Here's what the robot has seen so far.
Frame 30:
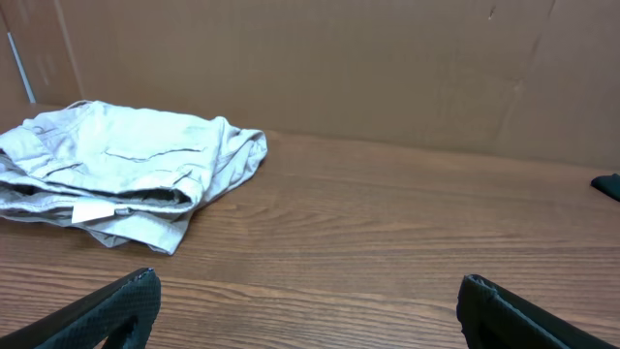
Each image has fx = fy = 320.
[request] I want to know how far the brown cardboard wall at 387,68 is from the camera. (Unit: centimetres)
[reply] 56.1
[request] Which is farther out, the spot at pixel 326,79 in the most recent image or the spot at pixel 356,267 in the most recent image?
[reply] spot at pixel 326,79 in the most recent image
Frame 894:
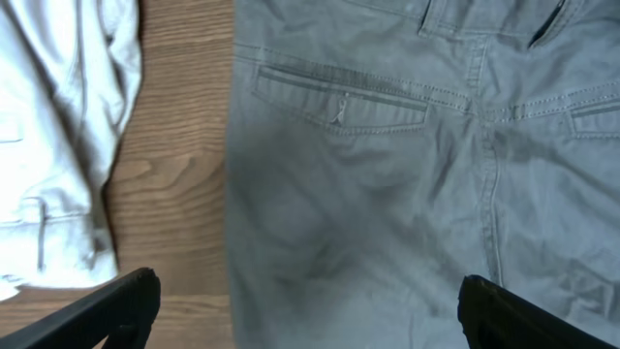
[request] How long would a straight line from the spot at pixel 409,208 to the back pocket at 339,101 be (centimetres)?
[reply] 10.3
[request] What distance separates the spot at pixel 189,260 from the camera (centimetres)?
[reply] 27.6
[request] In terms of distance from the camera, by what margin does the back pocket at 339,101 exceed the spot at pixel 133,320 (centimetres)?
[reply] 16.5
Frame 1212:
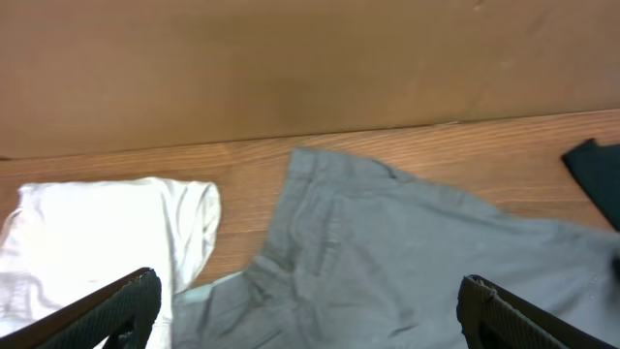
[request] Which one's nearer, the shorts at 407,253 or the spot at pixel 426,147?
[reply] shorts at 407,253
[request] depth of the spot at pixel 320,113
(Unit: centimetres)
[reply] 51.3
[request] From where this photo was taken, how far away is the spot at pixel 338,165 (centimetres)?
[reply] 54.7
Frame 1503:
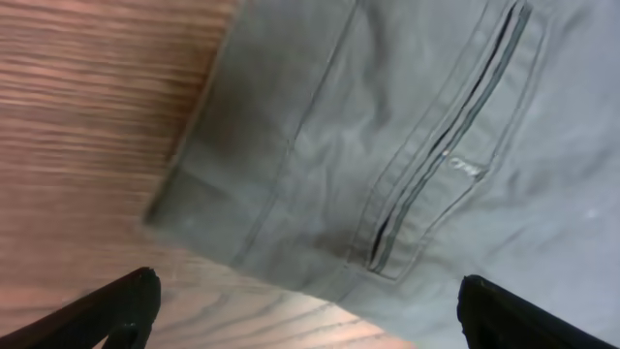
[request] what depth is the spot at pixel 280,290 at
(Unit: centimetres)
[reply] 16.9
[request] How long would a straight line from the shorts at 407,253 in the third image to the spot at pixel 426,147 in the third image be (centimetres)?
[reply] 19.5
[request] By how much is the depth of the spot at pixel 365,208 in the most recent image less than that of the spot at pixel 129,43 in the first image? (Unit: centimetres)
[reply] 38.7
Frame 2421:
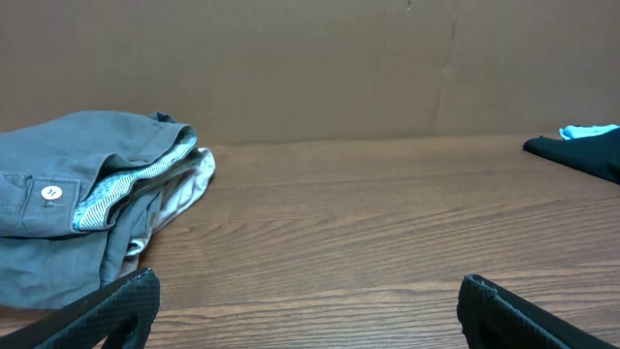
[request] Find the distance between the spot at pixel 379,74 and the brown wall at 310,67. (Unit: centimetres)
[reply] 13.4
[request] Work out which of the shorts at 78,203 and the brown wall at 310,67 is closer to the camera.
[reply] shorts
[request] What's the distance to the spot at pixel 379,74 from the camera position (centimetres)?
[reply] 59.6
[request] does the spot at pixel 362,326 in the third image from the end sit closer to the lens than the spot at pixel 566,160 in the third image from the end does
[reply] yes
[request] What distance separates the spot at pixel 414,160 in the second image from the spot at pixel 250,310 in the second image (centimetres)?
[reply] 19.1
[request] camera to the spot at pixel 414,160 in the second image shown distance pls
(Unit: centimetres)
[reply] 24.9
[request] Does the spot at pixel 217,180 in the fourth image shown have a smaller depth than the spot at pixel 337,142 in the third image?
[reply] yes
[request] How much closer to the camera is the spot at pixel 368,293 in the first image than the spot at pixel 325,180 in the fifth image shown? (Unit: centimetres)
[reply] 19.4
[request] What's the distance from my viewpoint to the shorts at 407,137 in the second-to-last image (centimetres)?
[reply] 14.7
